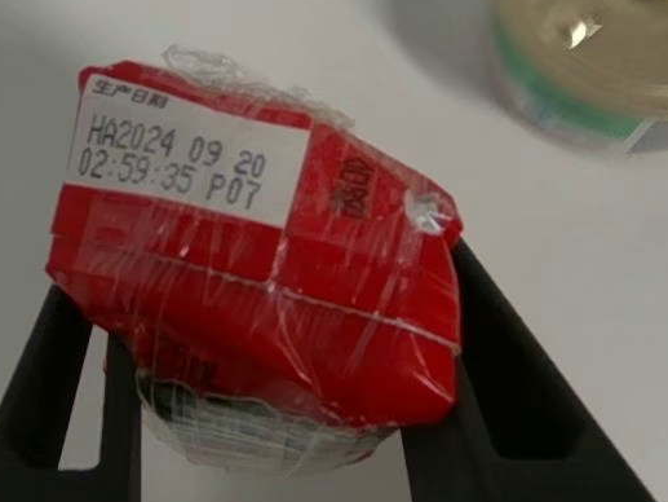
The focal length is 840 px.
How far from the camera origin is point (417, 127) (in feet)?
0.68

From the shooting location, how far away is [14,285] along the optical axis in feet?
0.69

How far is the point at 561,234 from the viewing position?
0.20 meters

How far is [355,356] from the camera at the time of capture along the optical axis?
8.2 cm

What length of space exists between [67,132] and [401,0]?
0.09 meters

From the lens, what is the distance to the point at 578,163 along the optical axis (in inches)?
7.97

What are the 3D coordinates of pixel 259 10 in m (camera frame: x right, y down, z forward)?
(-0.020, -0.063, 0.218)

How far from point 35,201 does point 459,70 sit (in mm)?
113

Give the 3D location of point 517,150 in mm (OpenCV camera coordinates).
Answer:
(42, -24, 204)

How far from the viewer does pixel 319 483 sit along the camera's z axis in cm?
19.2

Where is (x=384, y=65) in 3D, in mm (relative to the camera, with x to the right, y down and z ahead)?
(12, -46, 211)

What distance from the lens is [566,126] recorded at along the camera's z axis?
192 mm

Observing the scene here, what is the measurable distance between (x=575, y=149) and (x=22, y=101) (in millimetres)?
142

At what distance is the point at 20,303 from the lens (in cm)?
20.8

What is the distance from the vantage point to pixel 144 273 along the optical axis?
0.08 meters
